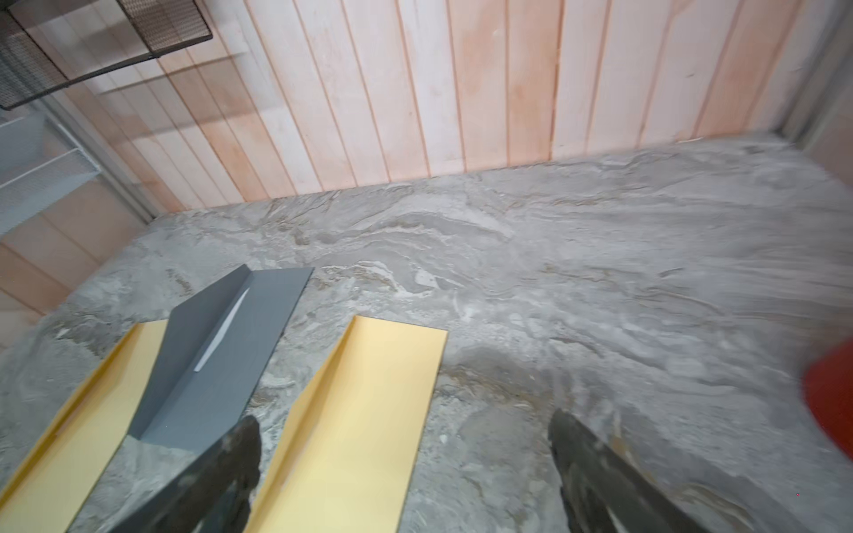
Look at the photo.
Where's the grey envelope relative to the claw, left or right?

left

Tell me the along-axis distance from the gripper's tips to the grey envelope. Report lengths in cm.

22.1

